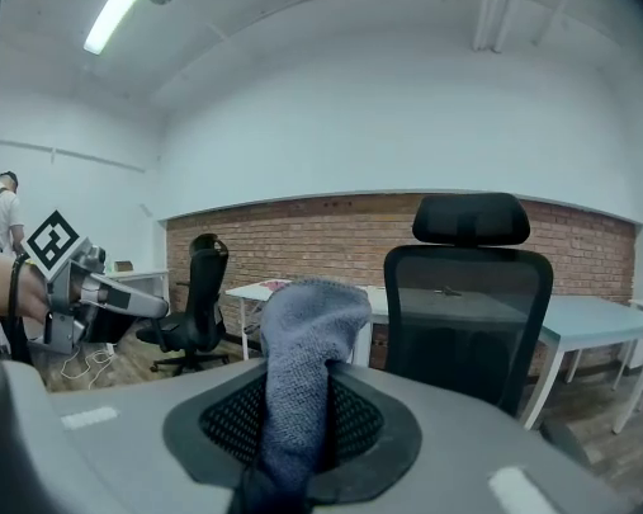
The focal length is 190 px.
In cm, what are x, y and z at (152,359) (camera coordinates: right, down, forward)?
(-150.3, 92.8, 120.5)

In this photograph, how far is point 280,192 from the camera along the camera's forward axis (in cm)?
146.7

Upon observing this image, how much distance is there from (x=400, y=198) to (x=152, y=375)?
2331 millimetres

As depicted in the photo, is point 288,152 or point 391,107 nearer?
point 391,107

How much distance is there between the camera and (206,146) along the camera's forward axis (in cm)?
173.8

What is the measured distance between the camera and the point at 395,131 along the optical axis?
3.884 feet

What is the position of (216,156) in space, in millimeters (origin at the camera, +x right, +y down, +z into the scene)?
(-1056, -1054, 1683)

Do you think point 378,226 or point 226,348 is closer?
point 378,226

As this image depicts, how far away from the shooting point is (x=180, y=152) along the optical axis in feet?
6.231

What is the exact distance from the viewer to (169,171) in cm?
198.3

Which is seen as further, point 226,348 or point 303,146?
point 226,348

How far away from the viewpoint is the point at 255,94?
1516 mm

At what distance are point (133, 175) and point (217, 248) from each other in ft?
7.045

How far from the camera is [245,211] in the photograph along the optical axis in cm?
172.1

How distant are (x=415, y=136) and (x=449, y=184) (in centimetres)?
39.4

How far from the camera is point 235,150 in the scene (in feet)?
5.252

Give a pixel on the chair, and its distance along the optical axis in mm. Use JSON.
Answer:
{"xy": [466, 303], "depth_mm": 480}

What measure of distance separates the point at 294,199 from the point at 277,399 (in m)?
1.589
